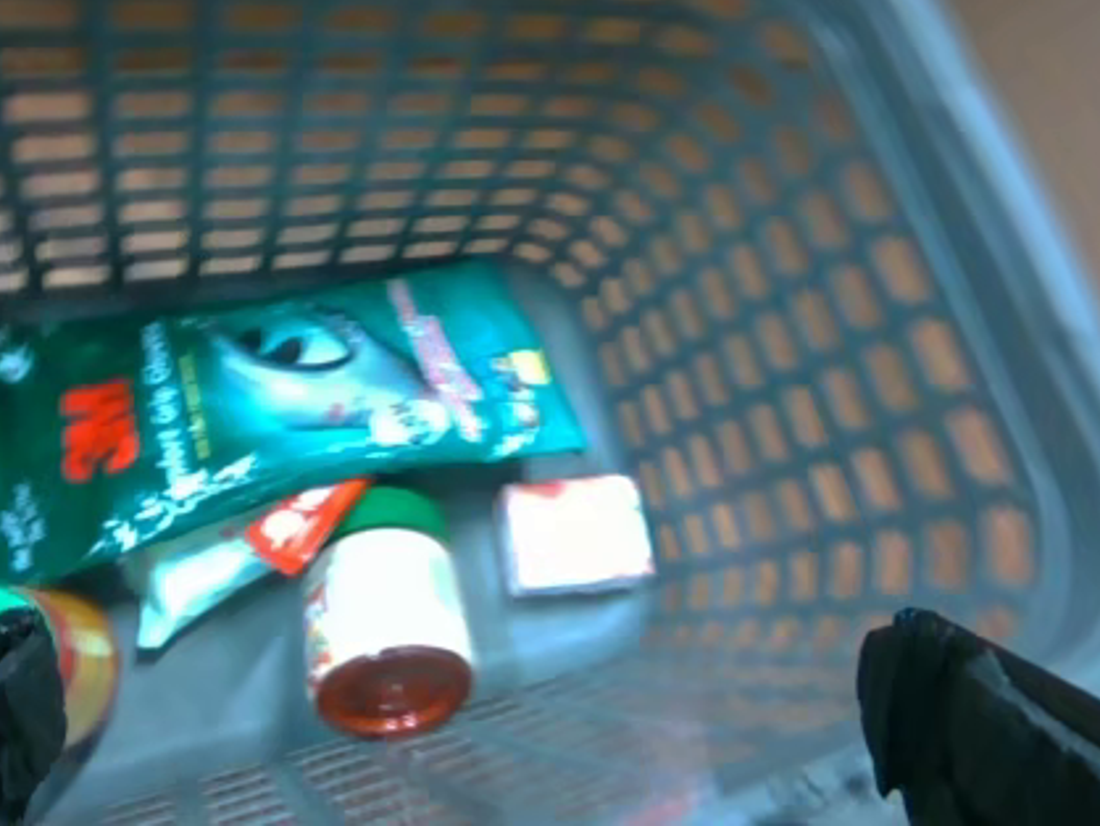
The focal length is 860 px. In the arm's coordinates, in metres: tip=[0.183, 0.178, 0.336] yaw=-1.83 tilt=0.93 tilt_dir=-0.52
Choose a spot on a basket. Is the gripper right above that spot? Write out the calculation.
Basket: pixel (17, 98)
Where the gripper would land: (237, 719)
Error right in the image ≈ -0.109 m
Error up in the image ≈ 0.195 m
Image right, in the arm's axes = (cos(yaw), sin(yaw)) = (cos(-1.83), sin(-1.83)) = (-0.256, -0.967)
Image up, in the arm's axes = (-sin(yaw), cos(yaw)) = (0.967, -0.256)
Move = error right × image right + error up × image up = -0.109 × (-0.256, -0.967) + 0.195 × (0.967, -0.256) = (0.216, 0.055) m
Goal = tip + move = (0.183, 0.178) + (0.216, 0.055) = (0.399, 0.233) m
Length of the move = √(0.216² + 0.055²) = 0.223 m
Lined up (within 0.02 m)? 0.223 ≥ 0.02, so no
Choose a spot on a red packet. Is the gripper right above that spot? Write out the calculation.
Red packet: pixel (288, 537)
Where the gripper would land: (237, 719)
Error right in the image ≈ 0.007 m
Error up in the image ≈ 0.065 m
Image right, in the arm's axes = (cos(yaw), sin(yaw)) = (cos(-1.83), sin(-1.83)) = (-0.256, -0.967)
Image up, in the arm's axes = (-sin(yaw), cos(yaw)) = (0.967, -0.256)
Move = error right × image right + error up × image up = 0.007 × (-0.256, -0.967) + 0.065 × (0.967, -0.256) = (0.061, -0.023) m
Goal = tip + move = (0.183, 0.178) + (0.061, -0.023) = (0.244, 0.155) m
Length of the move = √(0.061² + (-0.023)²) = 0.065 m
Lined up (within 0.02 m)? 0.065 ≥ 0.02, so no
